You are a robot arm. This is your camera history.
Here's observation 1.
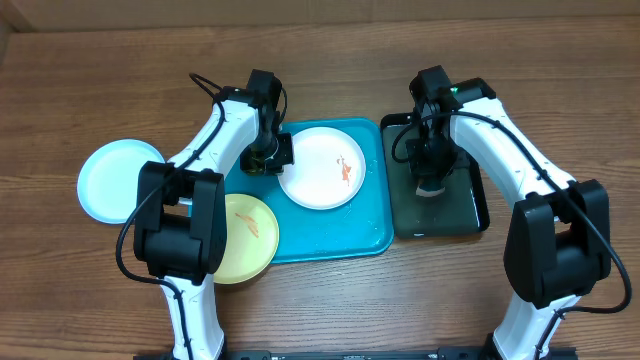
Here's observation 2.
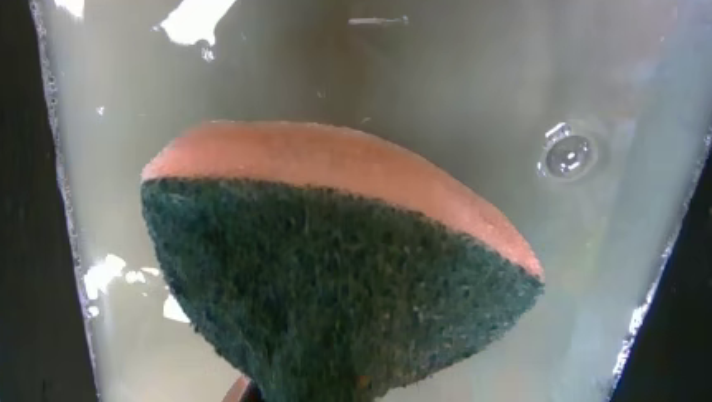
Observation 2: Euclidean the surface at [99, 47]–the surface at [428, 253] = 3.8in
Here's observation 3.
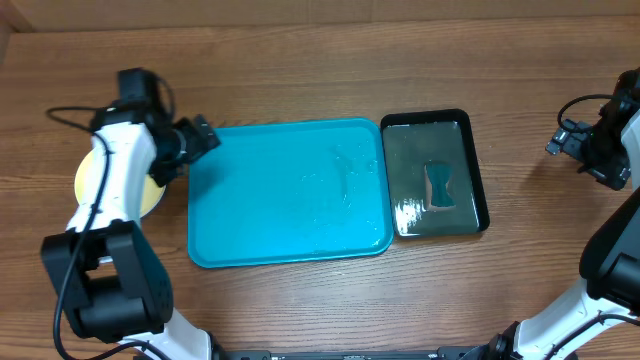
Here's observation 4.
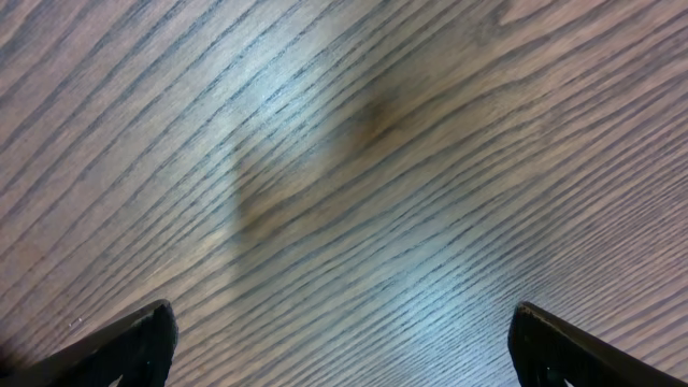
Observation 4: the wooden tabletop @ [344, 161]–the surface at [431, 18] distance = 2.7in
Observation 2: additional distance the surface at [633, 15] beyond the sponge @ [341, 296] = 2.5in
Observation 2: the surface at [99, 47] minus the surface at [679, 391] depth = -1.6in
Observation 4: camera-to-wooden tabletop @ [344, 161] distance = 6.0in
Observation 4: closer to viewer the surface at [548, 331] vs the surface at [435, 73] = The surface at [548, 331]
